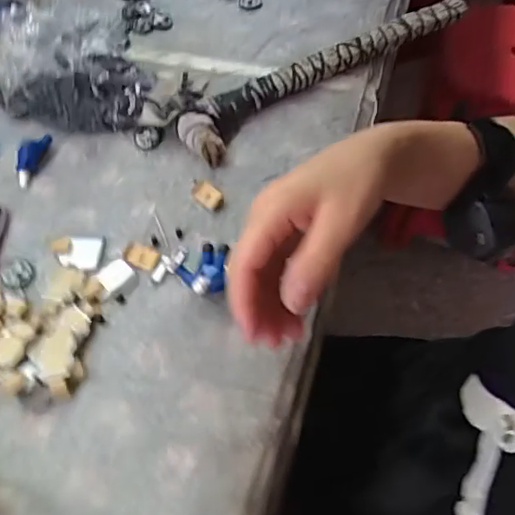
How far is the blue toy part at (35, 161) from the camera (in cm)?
54.3
